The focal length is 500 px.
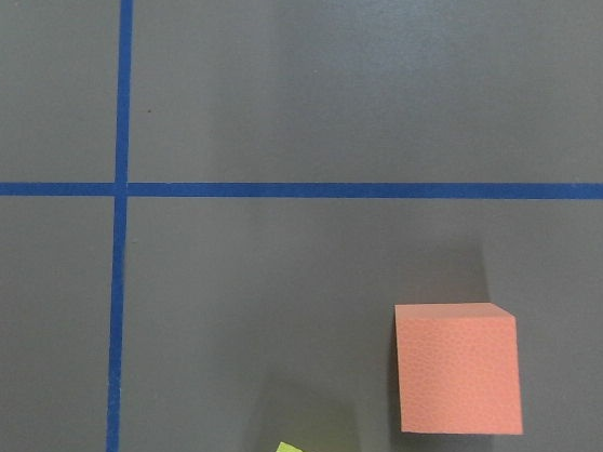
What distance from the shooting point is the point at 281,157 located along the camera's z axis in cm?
34.4

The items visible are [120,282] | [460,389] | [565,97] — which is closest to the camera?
[460,389]

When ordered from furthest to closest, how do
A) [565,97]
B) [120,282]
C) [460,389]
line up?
[120,282]
[565,97]
[460,389]

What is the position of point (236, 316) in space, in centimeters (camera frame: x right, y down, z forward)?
(-4.5, 6.3, 34.5)

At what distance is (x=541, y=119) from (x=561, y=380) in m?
0.16

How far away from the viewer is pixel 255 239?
34.5 cm

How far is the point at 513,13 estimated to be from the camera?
323 mm

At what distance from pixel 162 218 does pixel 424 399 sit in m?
0.21

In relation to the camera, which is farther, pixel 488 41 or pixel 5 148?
pixel 5 148

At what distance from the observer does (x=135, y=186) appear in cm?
36.0

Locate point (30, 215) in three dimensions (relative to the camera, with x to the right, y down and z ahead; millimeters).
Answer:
(-203, -8, 371)

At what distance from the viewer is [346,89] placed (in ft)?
1.11

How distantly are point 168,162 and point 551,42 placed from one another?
26.7cm

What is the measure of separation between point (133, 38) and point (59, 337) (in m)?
0.23

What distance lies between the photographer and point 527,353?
316 mm

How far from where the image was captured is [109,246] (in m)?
0.36

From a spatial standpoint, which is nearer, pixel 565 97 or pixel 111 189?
pixel 565 97

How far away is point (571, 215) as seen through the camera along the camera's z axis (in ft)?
1.03

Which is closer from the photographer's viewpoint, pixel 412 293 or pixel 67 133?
pixel 412 293

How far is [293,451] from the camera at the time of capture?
0.33 m

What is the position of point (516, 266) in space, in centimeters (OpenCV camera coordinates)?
(13.6, 2.6, 31.9)

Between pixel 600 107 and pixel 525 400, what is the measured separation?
190mm
